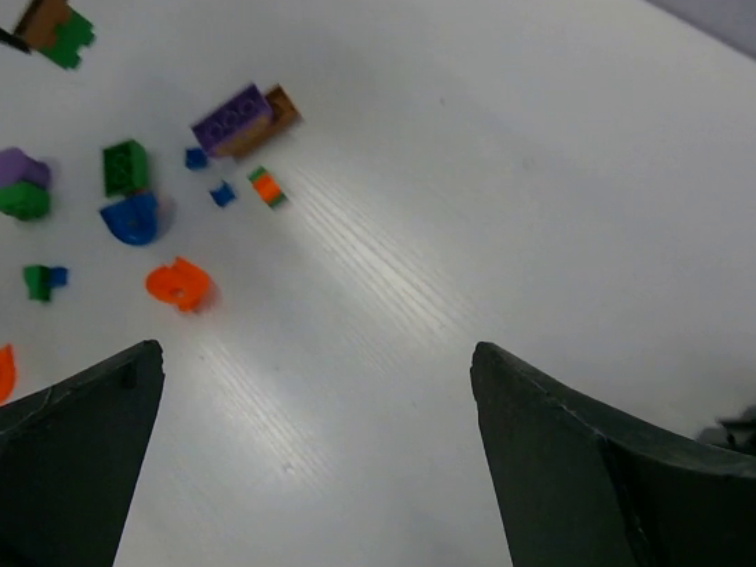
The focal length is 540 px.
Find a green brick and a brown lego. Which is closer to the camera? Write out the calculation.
Green brick: at (125, 163), depth ≈ 45.7 cm
Brown lego: at (49, 11), depth ≈ 30.9 cm
Comparison: 30.9 < 45.7
Closer: brown lego
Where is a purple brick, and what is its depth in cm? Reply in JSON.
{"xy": [6, 168], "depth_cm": 47.5}
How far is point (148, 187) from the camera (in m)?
0.464
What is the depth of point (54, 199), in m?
0.492
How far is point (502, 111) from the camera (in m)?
0.390
